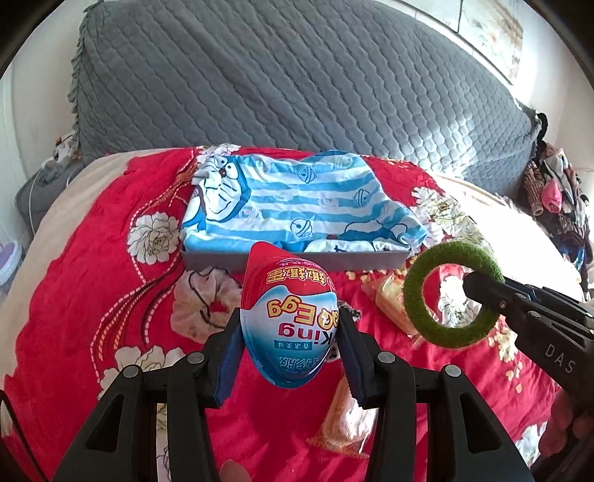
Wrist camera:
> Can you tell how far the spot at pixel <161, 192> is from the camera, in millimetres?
Roughly 359 mm.
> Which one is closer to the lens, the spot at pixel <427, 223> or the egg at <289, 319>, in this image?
The egg at <289, 319>.
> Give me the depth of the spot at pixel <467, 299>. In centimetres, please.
Roughly 27.2 cm.
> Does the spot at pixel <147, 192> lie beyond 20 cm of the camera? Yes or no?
Yes.
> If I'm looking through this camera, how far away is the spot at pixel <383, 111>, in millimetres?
Roughly 562 mm.
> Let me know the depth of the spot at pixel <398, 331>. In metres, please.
Roughly 0.240 m.
